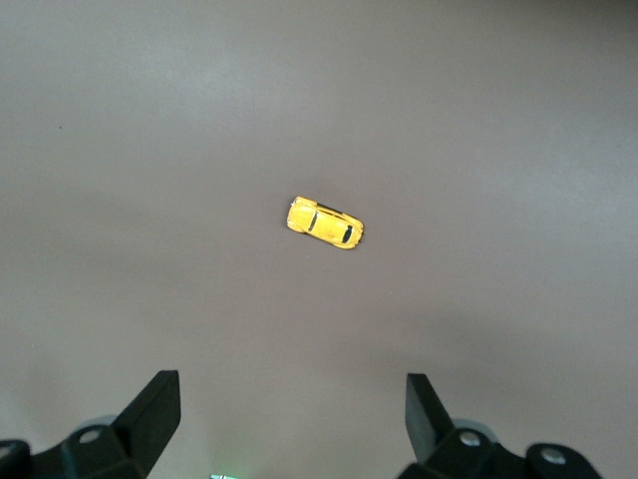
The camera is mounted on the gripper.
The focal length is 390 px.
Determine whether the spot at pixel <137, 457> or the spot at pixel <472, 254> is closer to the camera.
the spot at pixel <137, 457>
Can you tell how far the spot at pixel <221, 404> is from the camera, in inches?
about 24.1 in
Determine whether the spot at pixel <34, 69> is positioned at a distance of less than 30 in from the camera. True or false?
true
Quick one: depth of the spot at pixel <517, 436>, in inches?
about 23.1 in
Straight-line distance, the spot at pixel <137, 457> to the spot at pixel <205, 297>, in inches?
about 19.1 in
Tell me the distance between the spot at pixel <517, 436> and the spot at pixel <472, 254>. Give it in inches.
about 11.6 in
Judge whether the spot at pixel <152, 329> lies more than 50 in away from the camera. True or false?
false
